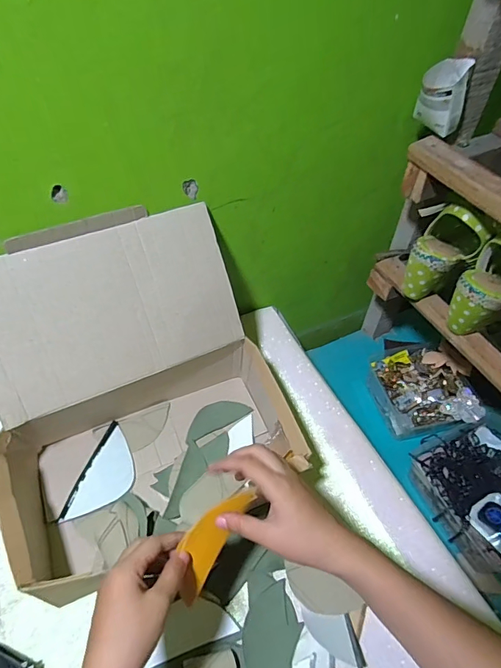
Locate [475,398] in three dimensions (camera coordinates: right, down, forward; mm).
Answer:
(376, 107, 704)

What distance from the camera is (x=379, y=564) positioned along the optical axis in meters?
0.342

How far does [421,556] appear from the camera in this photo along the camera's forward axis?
20.06 inches

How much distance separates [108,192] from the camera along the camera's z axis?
0.479 m

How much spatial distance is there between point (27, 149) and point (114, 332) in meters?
0.219

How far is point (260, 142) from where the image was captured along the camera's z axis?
51.8 centimetres

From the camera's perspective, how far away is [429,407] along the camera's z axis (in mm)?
717

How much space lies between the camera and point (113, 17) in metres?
0.371

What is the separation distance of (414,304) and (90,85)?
506mm

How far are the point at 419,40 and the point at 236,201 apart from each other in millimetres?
296

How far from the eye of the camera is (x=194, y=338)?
564mm

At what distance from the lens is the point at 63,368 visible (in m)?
0.513

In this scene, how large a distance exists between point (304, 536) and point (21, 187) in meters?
0.433

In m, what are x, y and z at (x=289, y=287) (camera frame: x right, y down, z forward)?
(0.070, -0.084, 0.759)

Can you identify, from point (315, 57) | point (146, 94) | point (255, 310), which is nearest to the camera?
point (146, 94)

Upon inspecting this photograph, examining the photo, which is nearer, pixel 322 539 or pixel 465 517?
pixel 322 539

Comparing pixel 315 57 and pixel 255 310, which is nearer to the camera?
pixel 315 57

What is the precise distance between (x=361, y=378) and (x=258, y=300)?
0.263m

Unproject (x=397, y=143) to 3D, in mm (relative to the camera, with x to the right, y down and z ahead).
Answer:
(219, -283, 626)

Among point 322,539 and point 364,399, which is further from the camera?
point 364,399

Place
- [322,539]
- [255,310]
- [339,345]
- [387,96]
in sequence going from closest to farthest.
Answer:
1. [322,539]
2. [387,96]
3. [255,310]
4. [339,345]

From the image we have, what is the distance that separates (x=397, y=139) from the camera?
621 mm

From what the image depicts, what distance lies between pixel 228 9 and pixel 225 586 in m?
0.611
